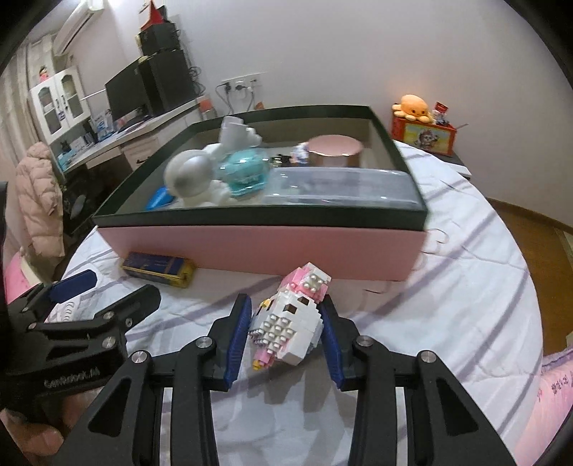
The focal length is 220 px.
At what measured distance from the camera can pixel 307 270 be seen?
0.116 meters

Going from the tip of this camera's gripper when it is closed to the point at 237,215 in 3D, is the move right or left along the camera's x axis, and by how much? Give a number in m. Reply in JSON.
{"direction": "left", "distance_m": 0.027}

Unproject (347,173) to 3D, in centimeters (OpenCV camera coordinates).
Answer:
(3.6, -4.0, 11.5)

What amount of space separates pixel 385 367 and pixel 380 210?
73 millimetres

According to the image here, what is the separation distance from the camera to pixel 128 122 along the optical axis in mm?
1194

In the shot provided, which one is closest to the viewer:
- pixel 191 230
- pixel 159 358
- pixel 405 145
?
pixel 159 358

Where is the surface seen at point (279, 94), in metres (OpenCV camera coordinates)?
(-0.014, -0.867, 1.052)

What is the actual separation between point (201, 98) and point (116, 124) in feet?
3.379

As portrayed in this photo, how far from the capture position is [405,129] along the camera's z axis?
2.743 ft

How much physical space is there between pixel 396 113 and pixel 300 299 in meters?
1.106

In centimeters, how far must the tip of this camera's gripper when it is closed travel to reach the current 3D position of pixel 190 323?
6.8

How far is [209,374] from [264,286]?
0.295 feet

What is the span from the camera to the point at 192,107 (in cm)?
103.3

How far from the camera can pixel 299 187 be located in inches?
4.56

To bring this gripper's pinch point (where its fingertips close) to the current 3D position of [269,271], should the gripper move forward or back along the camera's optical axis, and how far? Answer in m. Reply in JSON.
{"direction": "forward", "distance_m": 0.025}

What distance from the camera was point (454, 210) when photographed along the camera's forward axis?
0.546 ft

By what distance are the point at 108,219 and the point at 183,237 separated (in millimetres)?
90

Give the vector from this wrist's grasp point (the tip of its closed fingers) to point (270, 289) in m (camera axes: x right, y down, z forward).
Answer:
(-0.009, -0.007, 0.020)

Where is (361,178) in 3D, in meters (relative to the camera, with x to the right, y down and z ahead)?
(0.043, -0.037, 0.112)

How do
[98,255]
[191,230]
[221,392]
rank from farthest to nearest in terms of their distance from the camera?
[98,255] > [191,230] > [221,392]

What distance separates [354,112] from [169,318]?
0.319 m

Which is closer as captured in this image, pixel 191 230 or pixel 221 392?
pixel 221 392

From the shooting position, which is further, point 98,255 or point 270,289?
point 98,255

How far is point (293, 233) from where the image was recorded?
0.122m

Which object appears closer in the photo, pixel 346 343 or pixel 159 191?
pixel 346 343

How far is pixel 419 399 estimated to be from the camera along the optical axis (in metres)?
0.048

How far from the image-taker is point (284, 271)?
0.151 metres
